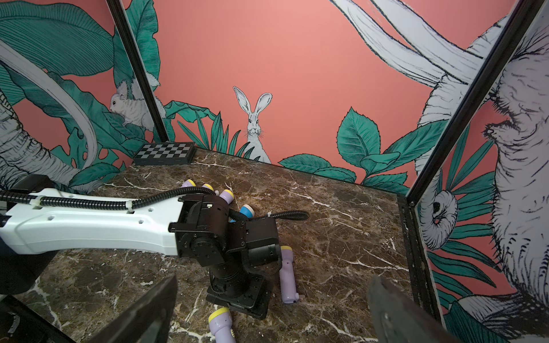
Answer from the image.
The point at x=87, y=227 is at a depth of 22.5 centimeters.
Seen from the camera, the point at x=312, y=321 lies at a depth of 43.0 centimeters.
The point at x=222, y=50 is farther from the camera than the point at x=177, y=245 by 46.7 centimeters.
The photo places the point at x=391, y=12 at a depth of 50.8 centimeters.
